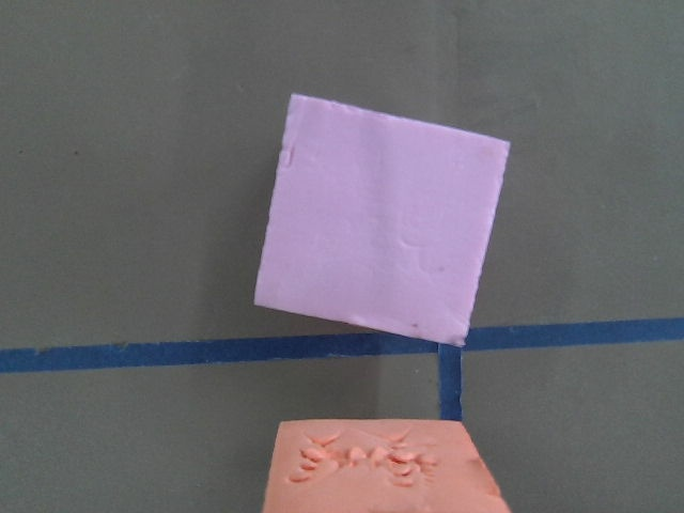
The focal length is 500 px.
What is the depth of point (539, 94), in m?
0.194
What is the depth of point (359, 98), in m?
0.191
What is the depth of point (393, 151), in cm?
13.5
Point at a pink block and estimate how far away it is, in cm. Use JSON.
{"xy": [383, 205], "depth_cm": 13.7}
